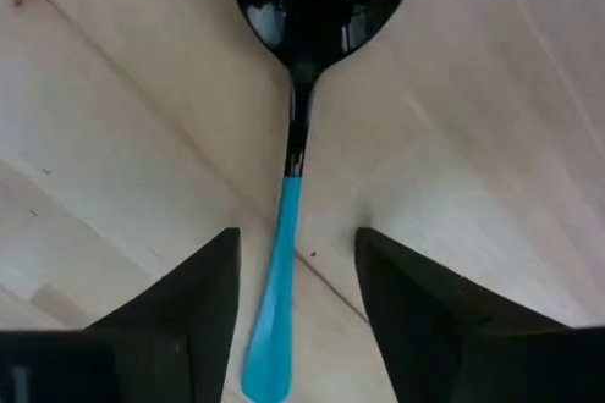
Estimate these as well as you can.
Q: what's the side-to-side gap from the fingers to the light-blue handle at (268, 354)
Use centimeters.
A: left: 1.1 centimeters
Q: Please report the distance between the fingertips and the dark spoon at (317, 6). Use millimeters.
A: 65 millimeters
